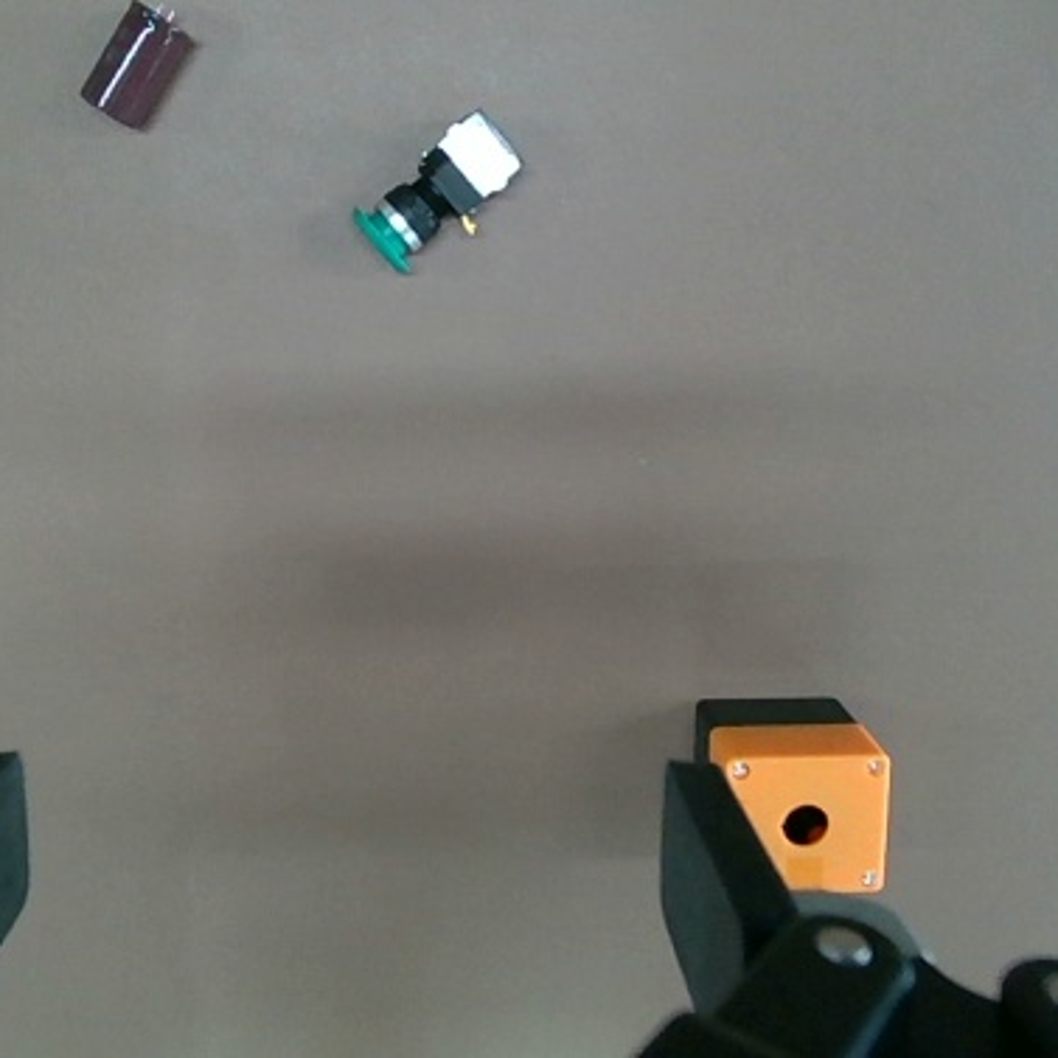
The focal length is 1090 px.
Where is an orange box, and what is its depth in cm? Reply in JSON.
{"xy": [804, 795], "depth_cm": 50.7}
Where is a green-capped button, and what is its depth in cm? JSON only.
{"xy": [433, 206], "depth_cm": 50.6}
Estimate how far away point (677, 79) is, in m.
0.514
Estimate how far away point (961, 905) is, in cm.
58.3
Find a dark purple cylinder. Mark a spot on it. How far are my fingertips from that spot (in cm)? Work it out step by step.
Where the fingertips would meet: pixel (353, 784), depth ≈ 16.4 cm
Dark purple cylinder: pixel (141, 63), depth ≈ 49.4 cm
Forward = object depth − fingertip depth = 49.4 − 16.4 = 33.0 cm
Right of the fingertips ≈ -11.8 cm
Down from the fingertips ≈ -20.8 cm
Distance = √(forward² + right² + down²) = √(33.0² + (-11.8)² + (-20.8)²) = 40.8 cm
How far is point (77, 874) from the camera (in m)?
0.584
